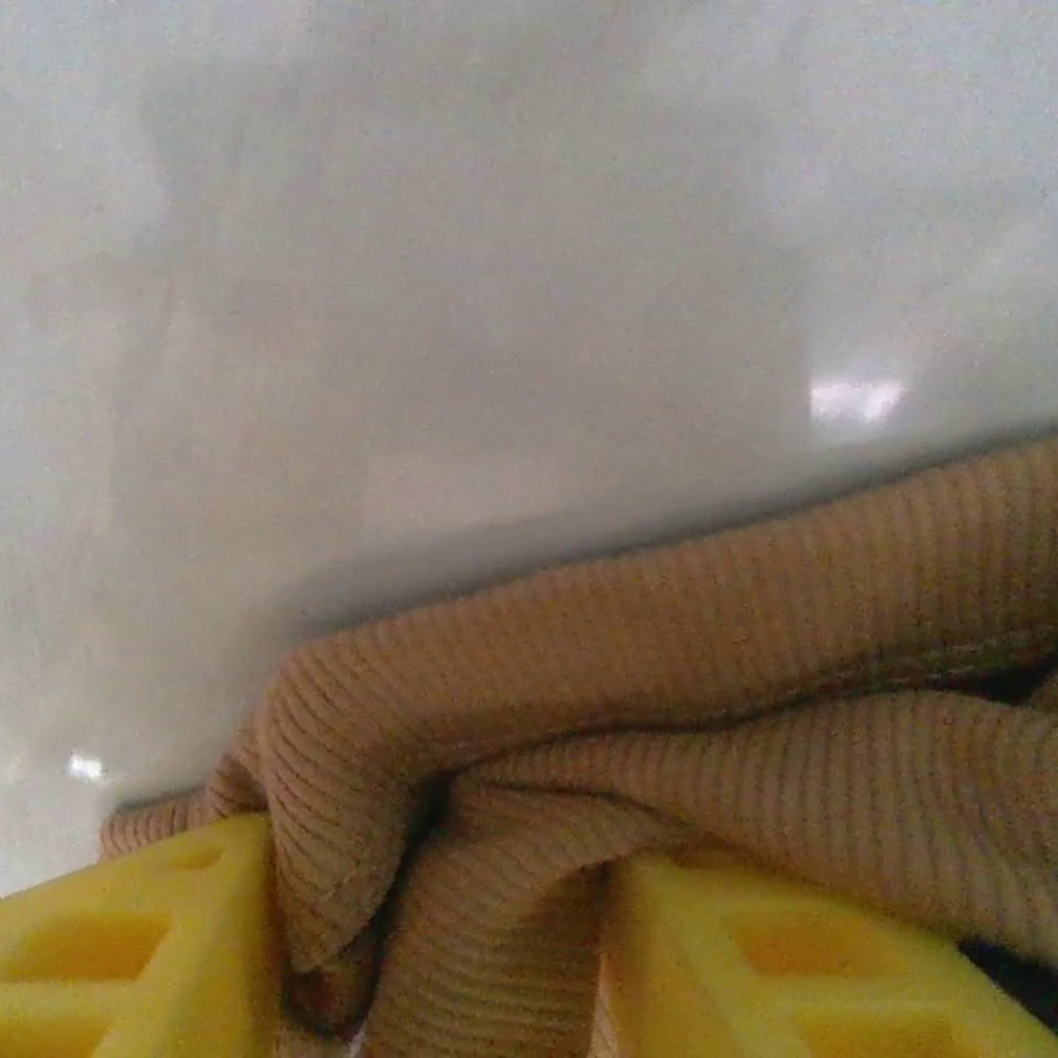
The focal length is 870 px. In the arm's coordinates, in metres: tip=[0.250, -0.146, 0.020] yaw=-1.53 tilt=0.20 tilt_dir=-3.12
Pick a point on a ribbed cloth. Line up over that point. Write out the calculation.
Ribbed cloth: at (452, 761)
Spot straight below the gripper: (444, 859)
Offset right in the image ~ 0.001 m
Offset up in the image ~ 0.019 m
Image right, in the arm's axes = (cos(yaw), sin(yaw)) = (cos(-1.53), sin(-1.53)) = (0.041, -0.999)
Image up, in the arm's axes = (-sin(yaw), cos(yaw)) = (0.999, 0.041)
Move = offset right * image right + offset up * image up = 0.001 * (0.041, -0.999) + 0.019 * (0.999, 0.041) = (0.019, 0.000) m
New position = tip + move = (0.250, -0.146) + (0.019, 0.000) = (0.269, -0.146) m
Distance to move = sqrt(0.019**2 + 0.000**2) = 0.019 m
Lined up before the move (within 0.02 m)? 0.019 < 0.02, so yes
